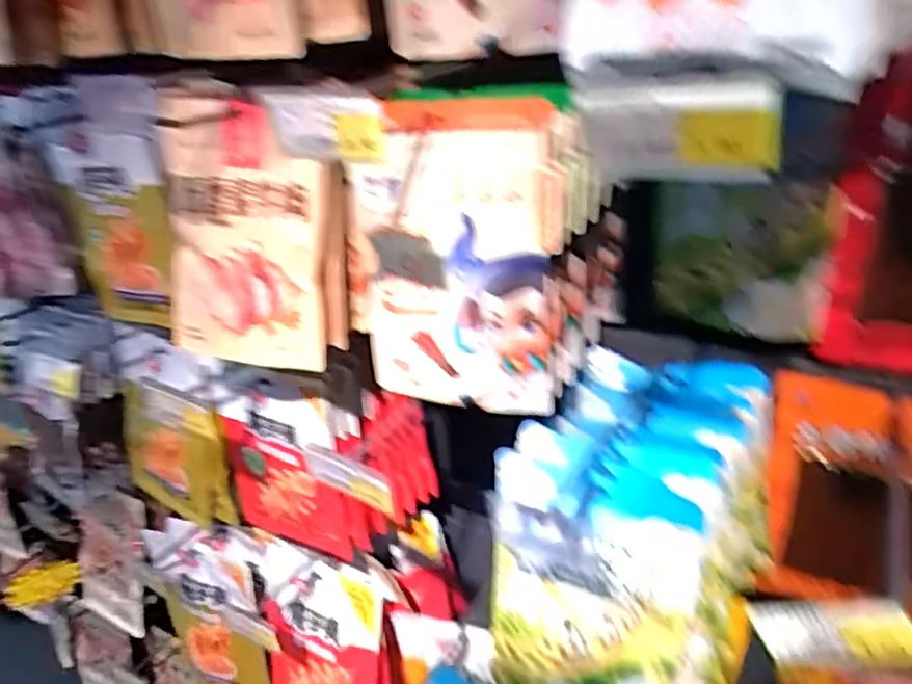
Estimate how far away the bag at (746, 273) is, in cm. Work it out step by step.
Edge pixels: (653, 238), (835, 238)
Actual span ≈ 16.4 cm
Span in the image = 835 − 653 = 182 px
Focal length ≈ 670 px
Distance from the camera = focal length × actual span ÷ span in the image = 670 × 16.4 ÷ 182 = 60.4 cm
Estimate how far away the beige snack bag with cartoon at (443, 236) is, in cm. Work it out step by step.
Edge pixels: (456, 99), (456, 407)
Actual span ≈ 25.7 cm
Span in the image = 407 − 99 = 308 px
Distance from the camera = focal length × actual span ÷ span in the image = 670 × 25.7 ÷ 308 = 55.9 cm
